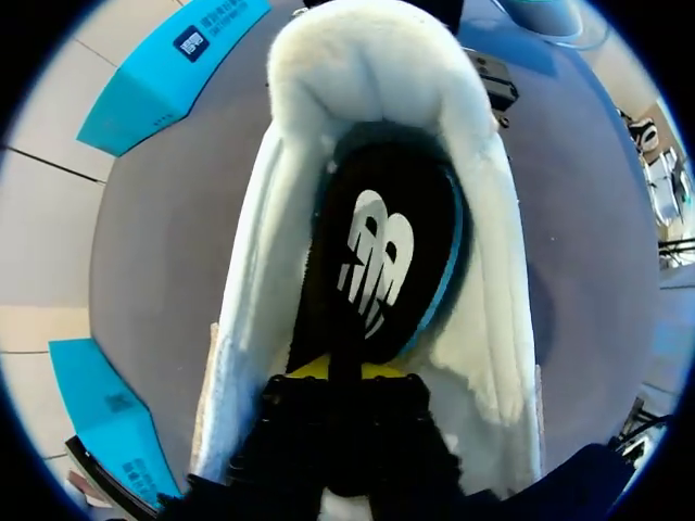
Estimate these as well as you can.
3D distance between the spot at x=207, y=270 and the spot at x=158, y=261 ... 8.8 cm
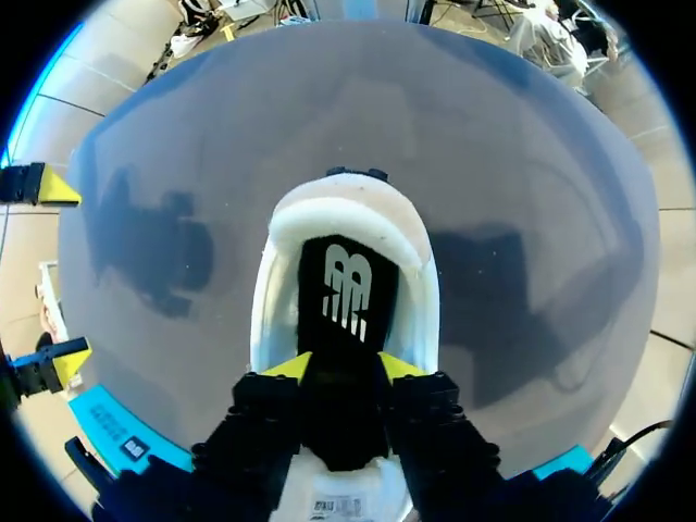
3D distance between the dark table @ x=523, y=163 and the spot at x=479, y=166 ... 5.8 cm
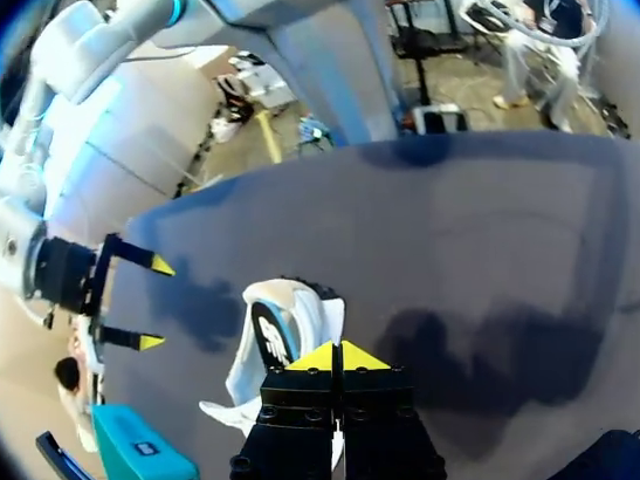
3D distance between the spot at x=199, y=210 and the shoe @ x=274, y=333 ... 44.2 cm
